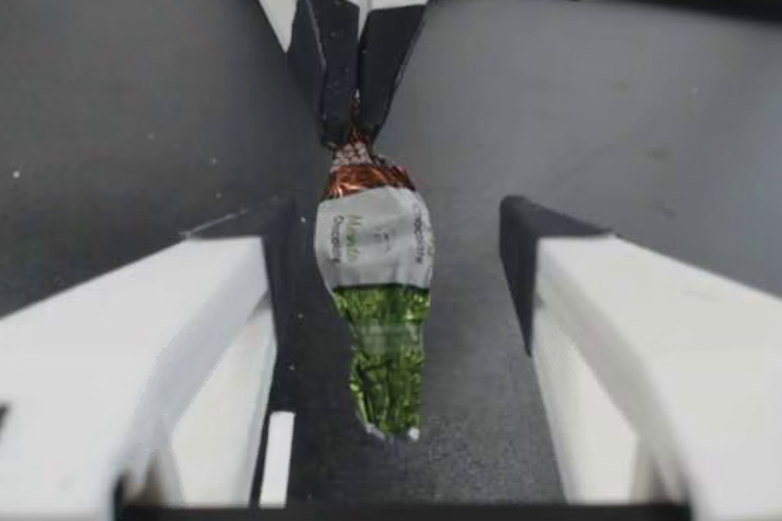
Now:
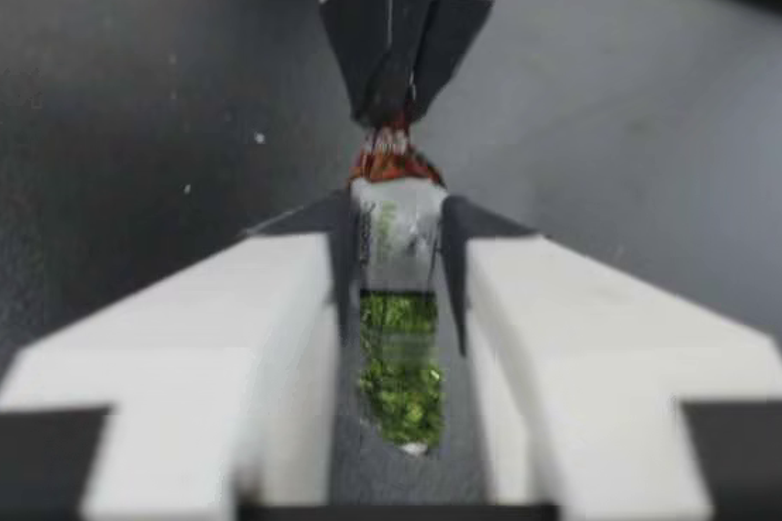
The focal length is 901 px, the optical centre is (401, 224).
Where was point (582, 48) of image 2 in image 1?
[591, 85]
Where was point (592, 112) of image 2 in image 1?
[609, 143]
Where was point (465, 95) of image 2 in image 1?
[484, 144]
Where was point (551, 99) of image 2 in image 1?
[567, 136]
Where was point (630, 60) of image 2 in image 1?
[640, 89]
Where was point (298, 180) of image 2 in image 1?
hidden
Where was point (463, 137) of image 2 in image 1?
[487, 183]
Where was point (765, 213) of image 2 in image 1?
out of view
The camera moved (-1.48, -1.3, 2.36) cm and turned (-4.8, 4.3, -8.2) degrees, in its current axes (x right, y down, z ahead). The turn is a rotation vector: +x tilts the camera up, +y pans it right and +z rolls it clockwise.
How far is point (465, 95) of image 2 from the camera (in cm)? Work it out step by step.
In image 1: (484, 144)
Lens distortion: small
Without the rotation = (484, 144) rotated by (4.8, -4.3, 8.2) degrees = (433, 76)
Parallax in x = 433 - 465 = -32 px
Pixels from centre = 433 - 401 = 32 px
Depth = (focal length * move right - pixels from centre * move ahead) / parallax = (901 * (-1.48) - 32 * 2.36) / (-32) = (-1333.48 - 75.52) / (-32) = -1409 / (-32) = 44.0 cm
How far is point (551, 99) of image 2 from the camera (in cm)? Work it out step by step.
In image 1: (567, 136)
Lens distortion: small
Without the rotation = (567, 136) rotated by (4.8, -4.3, 8.2) degrees = (516, 81)
Parallax in x = 516 - 551 = -35 px
Pixels from centre = 516 - 401 = 115 px
Depth = (focal length * move right - pixels from centre * move ahead) / parallax = (901 * (-1.48) - 115 * 2.36) / (-35) = (-1333.48 - 271.4) / (-35) = -1604.88 / (-35) = 45.9 cm
